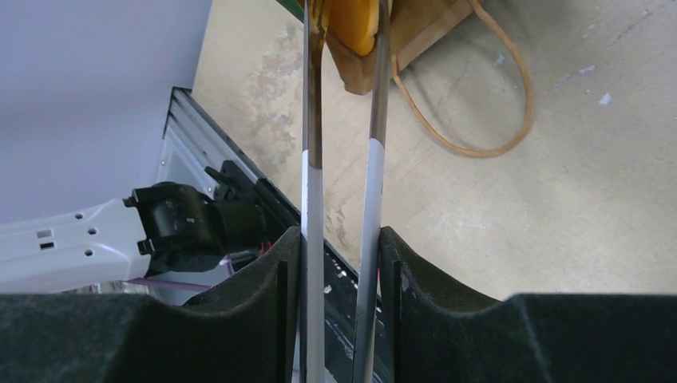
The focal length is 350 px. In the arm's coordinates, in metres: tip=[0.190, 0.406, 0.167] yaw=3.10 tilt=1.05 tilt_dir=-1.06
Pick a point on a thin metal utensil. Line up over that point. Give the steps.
Thin metal utensil: at (365, 310)
Going straight down, the gripper lands at: (479, 207)
Gap right in the picture ≈ 0.020 m, ignoring height (the point only appears left of the landing spot because of the viewpoint)
Gap up in the picture ≈ -0.026 m
Picture right, in the arm's axes = (cos(yaw), sin(yaw)) = (cos(3.10), sin(3.10)) = (-0.999, 0.042)
Picture up, in the arm's axes = (-sin(yaw), cos(yaw)) = (-0.042, -0.999)
Move = gap right * picture right + gap up * picture up = 0.020 * (-0.999, 0.042) + (-0.026) * (-0.042, -0.999) = (-0.019, 0.027) m
New position = tip + move = (0.190, 0.406) + (-0.019, 0.027) = (0.171, 0.433) m
Length of the move = sqrt((-0.019)^2 + 0.027^2) = 0.033 m
Lined up already (within 0.02 m)? 0.033 >= 0.02, so no
